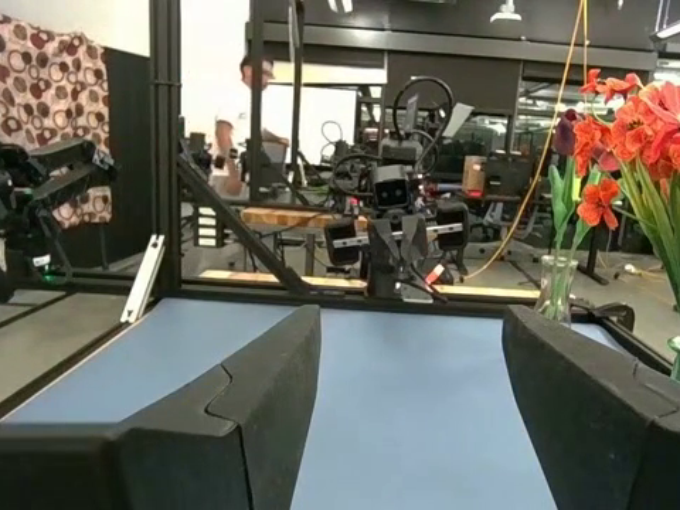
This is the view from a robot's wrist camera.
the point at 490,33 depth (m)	4.14
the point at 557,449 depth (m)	0.08
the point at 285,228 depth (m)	1.86
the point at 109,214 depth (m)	3.86
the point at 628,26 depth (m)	4.10
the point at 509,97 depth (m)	4.25
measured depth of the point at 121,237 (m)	3.89
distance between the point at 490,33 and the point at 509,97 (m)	0.61
